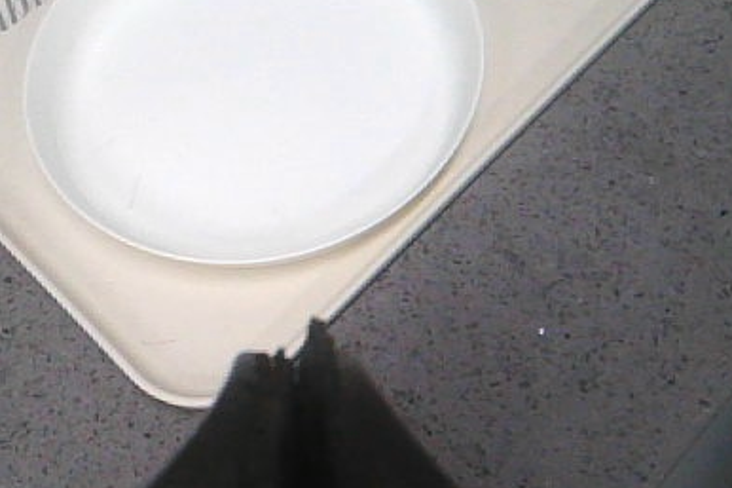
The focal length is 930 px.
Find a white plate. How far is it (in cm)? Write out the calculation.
Location: (255, 73)
Opposite edges: (27, 77), (480, 77)
Apparent size = 480 - 27 = 453 px
True size ≈ 18.2 cm
Distance = focal length · true size / apparent size = 930 · 18.2 / 453 = 37.4 cm
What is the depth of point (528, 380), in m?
0.316
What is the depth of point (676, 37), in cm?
37.8
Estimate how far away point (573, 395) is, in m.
0.312
